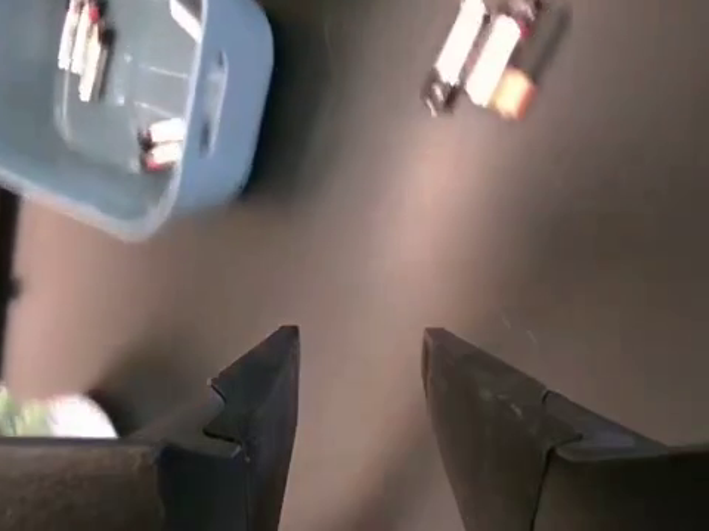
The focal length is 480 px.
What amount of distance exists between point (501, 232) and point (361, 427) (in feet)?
0.480

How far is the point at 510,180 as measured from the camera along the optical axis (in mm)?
243

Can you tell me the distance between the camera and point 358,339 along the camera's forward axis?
28.9 centimetres

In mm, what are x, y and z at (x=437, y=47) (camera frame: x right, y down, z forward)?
(41, -109, 243)

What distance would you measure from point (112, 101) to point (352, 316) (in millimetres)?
229

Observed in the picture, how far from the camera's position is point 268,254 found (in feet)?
0.992

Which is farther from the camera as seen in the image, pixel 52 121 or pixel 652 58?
pixel 52 121

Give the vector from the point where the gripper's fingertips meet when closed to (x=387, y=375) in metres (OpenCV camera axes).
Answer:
(0.018, 0.045, 0.176)

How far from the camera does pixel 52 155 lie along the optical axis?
1.083 feet

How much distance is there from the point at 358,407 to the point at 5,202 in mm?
355

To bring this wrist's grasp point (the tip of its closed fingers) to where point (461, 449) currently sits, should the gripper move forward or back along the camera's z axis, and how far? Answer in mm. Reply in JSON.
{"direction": "back", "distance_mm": 25}

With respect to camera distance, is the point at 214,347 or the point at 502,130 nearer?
the point at 502,130

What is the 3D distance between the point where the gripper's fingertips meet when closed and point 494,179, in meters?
0.164

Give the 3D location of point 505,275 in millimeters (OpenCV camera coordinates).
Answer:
(77, 5, 251)

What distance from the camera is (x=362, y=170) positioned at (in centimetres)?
27.0

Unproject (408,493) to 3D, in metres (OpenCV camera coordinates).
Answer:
(0.033, 0.140, 0.295)

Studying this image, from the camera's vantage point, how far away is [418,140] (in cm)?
25.5

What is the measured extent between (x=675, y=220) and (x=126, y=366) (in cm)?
37.3

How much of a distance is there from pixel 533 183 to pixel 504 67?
0.185 feet

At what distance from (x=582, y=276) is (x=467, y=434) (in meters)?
0.182

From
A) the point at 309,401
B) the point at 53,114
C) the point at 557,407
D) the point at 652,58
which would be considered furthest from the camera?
the point at 53,114

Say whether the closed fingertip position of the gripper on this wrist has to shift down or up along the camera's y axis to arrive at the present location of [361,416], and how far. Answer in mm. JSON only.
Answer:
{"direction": "down", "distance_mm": 74}

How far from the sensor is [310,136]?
277 millimetres

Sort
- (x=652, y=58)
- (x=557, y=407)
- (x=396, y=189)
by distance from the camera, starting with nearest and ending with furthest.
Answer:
(x=557, y=407)
(x=652, y=58)
(x=396, y=189)

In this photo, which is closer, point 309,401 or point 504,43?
point 504,43

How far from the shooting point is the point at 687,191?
21.7 cm

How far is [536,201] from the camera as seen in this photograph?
9.45 inches
